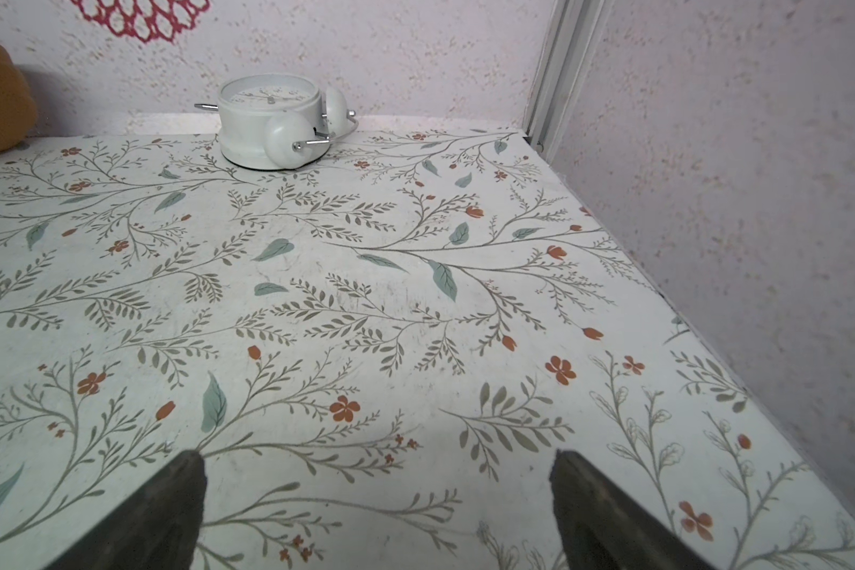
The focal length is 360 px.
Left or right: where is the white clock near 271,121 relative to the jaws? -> left
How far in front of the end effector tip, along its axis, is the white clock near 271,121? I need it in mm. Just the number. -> 280
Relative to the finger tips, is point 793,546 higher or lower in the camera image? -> lower
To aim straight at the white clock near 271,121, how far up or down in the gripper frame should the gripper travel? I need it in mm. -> up by 54
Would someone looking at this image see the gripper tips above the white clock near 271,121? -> no
